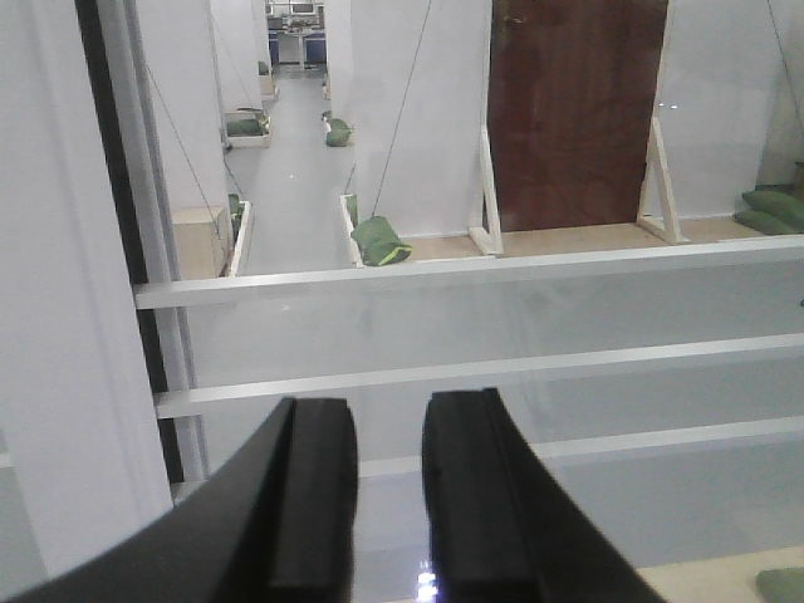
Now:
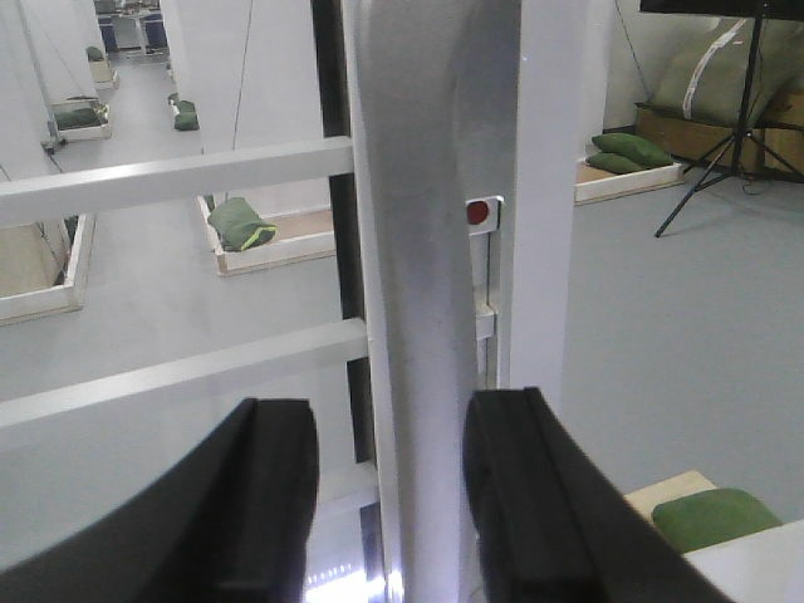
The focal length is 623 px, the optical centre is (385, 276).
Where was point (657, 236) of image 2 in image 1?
[801, 305]
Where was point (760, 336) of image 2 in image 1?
out of view
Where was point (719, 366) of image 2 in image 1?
out of view
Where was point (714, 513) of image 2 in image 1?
out of view
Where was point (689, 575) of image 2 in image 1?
on the gripper
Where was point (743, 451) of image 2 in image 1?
out of view
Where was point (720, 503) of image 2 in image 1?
out of view
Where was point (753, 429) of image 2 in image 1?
out of view
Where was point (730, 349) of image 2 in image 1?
out of view
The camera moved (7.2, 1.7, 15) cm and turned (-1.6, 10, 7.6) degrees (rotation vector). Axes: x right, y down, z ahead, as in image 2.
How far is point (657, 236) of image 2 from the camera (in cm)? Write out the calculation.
Same point in image 1: (801, 305)
Lens distortion: small
Corrected for the turn = (801, 305) rotated by (1.6, -10, -7.6) degrees = (658, 242)
Shift in y = 242 − 236 = 6 px, too small to triangulate
Depth by eye ≈ 265.6 cm
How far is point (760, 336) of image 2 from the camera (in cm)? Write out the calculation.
Same point in image 1: out of view, so can't triangulate
Depth by eye ≈ 192.1 cm
